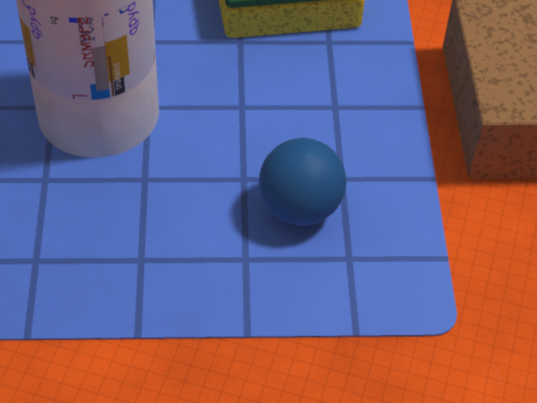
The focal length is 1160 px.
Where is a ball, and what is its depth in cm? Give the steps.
Location: (302, 181)
Endpoints: (259, 181), (346, 181)
Size in pixels = 346 - 259 = 87 px
True size ≈ 3.9 cm
Distance = focal length * true size / size in pixels = 1160 * 3.9 / 87 = 52.0 cm
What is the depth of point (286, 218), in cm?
51.9
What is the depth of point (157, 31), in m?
0.614
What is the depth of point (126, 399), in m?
0.478
